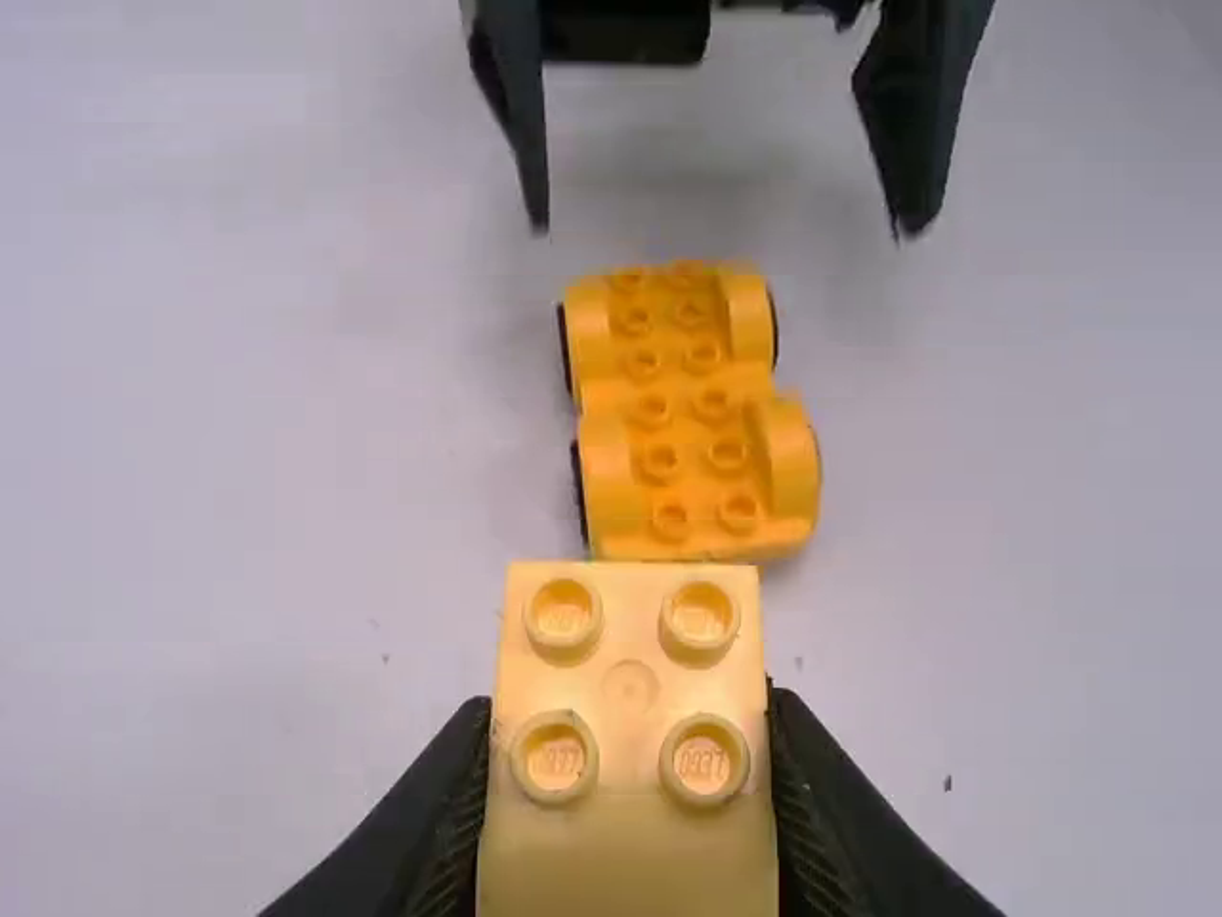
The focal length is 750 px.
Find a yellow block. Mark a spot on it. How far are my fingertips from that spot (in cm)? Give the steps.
Where the fingertips would meet: at (631, 736), depth ~ 9.5 cm
Yellow block: at (631, 793), depth ~ 8.1 cm
Ahead = object depth - fingertip depth = 8.1 - 9.5 = -1.4 cm
Right of the fingertips ~ 0.0 cm
Down from the fingertips ~ 0.1 cm
Total distance = sqrt(ahead**2 + right**2 + down**2) = sqrt((-1.4)**2 + 0.0**2 + 0.1**2) = 1.4 cm
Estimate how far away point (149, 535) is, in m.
0.20
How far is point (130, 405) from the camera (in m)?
0.22
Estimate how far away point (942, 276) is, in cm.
24.7
